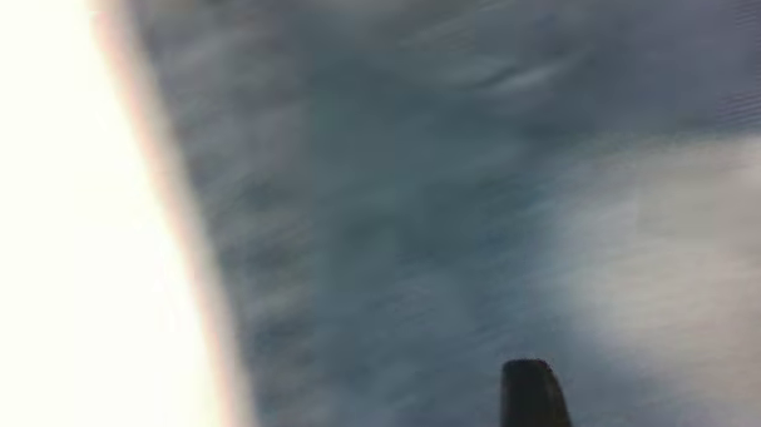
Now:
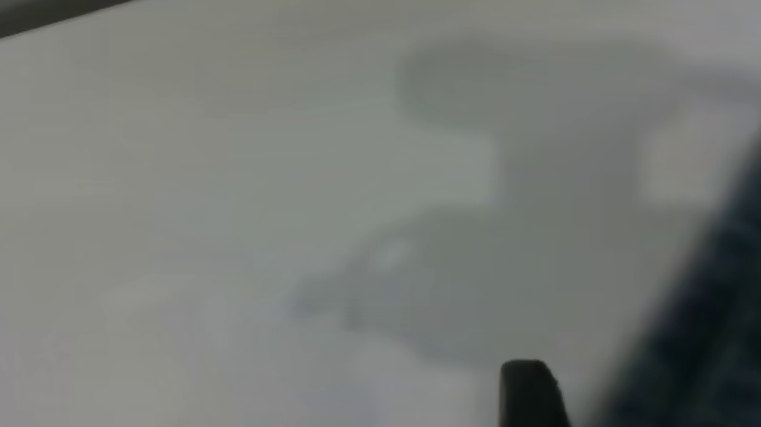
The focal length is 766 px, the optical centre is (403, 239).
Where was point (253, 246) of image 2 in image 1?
out of view
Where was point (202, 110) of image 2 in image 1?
out of view
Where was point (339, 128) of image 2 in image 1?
out of view
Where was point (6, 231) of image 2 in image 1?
out of view
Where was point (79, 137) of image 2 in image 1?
out of view
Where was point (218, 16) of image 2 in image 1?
out of view
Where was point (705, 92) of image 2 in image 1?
out of view
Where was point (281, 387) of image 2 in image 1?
out of view
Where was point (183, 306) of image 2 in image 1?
out of view
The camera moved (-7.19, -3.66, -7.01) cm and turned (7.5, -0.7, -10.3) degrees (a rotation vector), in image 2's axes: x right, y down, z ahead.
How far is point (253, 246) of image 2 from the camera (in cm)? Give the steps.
Same point in image 1: out of view, so can't triangulate
Estimated depth: about 28.2 cm
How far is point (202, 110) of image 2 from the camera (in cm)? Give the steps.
Same point in image 1: out of view, so can't triangulate
Estimated depth: about 28.6 cm
